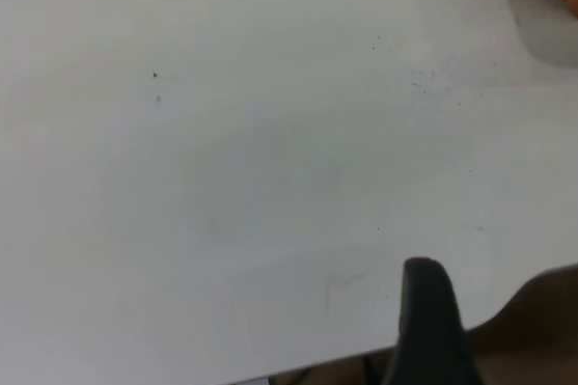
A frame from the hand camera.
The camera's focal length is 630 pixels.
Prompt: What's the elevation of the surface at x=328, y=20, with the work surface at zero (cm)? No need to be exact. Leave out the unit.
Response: 0

